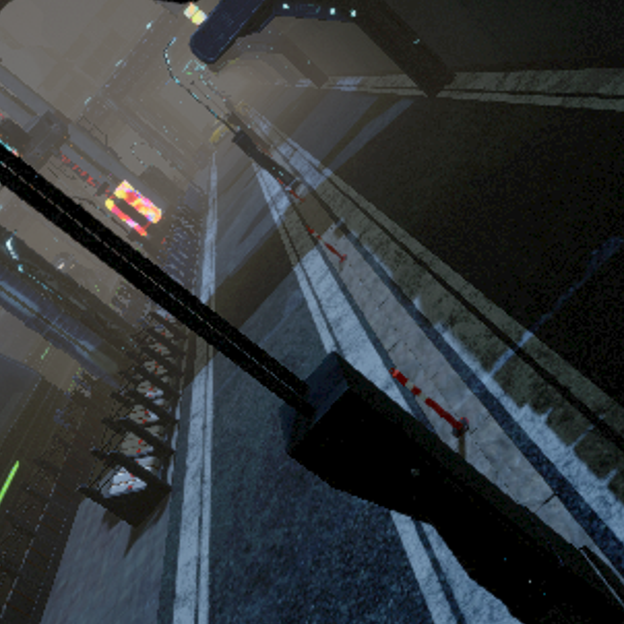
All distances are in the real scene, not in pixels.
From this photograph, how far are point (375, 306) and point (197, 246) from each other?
1983cm

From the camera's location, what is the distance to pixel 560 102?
379 inches

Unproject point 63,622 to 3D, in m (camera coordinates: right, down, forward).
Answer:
(-4.39, 5.41, 11.91)

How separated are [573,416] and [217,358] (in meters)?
10.4

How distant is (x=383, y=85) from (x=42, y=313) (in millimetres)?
12711

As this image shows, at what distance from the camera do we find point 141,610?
9.74 meters

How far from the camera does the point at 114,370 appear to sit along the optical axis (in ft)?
69.4

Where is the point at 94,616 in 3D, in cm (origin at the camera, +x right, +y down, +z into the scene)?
(-354, 489, 1098)

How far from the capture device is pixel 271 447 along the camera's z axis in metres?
9.82

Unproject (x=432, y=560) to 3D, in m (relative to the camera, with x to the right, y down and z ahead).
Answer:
(1.02, 2.10, 5.86)

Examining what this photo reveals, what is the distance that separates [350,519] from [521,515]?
3.42 m

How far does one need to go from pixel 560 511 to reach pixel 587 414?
2.84 feet

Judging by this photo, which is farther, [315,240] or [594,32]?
[315,240]

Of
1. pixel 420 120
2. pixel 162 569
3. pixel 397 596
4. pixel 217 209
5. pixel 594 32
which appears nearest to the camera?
pixel 397 596

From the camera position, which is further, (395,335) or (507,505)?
(395,335)

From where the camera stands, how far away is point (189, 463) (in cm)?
1211

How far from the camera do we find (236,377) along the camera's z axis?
1317 cm

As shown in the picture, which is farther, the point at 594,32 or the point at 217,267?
the point at 217,267

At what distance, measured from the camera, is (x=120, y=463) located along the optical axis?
11.6 m

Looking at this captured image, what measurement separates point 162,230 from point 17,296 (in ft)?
50.4

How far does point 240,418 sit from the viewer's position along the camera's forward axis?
11546mm

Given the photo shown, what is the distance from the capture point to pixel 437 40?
14.5 m

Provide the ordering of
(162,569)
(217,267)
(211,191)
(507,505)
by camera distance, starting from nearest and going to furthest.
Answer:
(507,505), (162,569), (217,267), (211,191)
